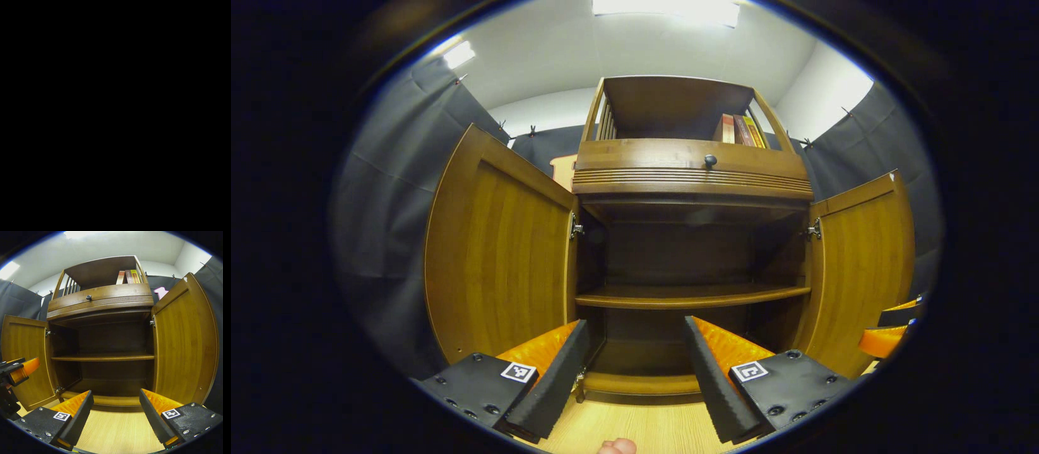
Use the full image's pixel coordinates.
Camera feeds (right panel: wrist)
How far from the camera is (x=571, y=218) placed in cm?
38.4

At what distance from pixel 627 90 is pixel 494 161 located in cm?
73.6

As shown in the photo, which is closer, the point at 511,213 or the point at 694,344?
the point at 694,344

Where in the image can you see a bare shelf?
[691,295]

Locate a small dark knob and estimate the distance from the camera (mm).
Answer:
(710,160), 375 mm

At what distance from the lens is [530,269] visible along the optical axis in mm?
266

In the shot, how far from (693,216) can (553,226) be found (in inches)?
15.61

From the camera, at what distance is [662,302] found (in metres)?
0.37

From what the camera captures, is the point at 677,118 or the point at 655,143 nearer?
the point at 655,143

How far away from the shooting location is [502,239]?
21.2cm

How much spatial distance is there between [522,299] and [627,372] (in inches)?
17.27

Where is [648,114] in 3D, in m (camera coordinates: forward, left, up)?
(0.774, -0.066, 0.605)

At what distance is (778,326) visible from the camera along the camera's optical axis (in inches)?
16.63

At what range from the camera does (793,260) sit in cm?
40.9

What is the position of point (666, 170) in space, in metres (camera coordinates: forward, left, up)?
(0.396, -0.069, 0.140)

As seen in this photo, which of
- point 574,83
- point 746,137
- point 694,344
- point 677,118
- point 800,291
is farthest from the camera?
point 574,83

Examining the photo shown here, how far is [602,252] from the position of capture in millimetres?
643

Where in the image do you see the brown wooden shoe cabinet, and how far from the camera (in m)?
(691, 182), 0.384 m

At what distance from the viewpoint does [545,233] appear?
1.011 feet

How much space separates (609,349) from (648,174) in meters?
0.66
